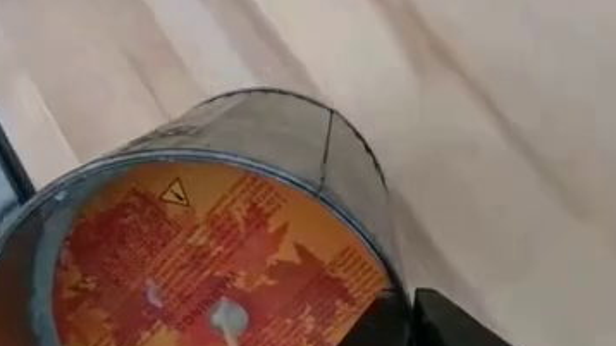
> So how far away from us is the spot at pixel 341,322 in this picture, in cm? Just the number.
10.3
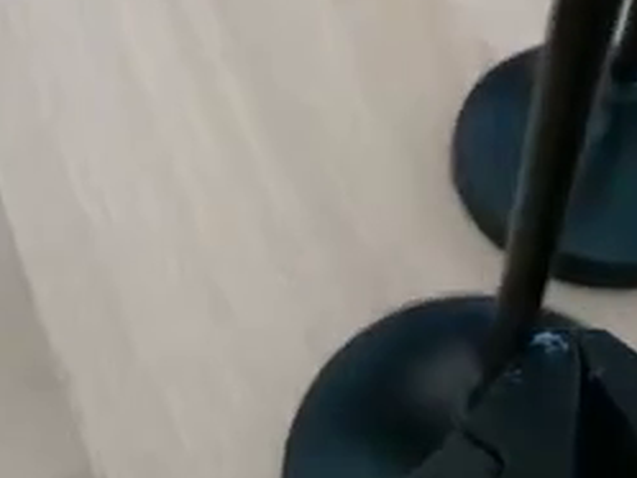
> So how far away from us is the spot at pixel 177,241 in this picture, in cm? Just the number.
18.1
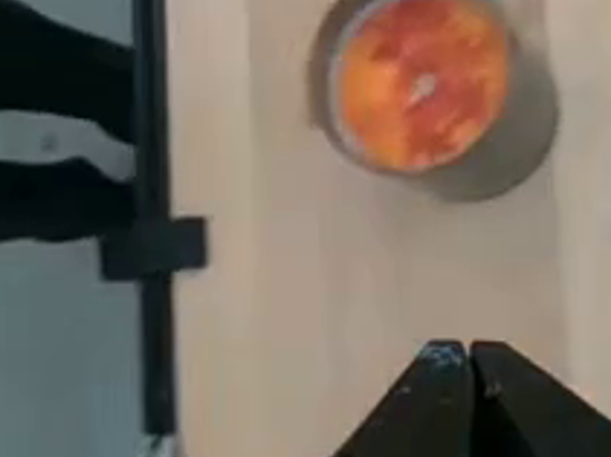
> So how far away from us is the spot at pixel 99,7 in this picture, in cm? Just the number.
151.3
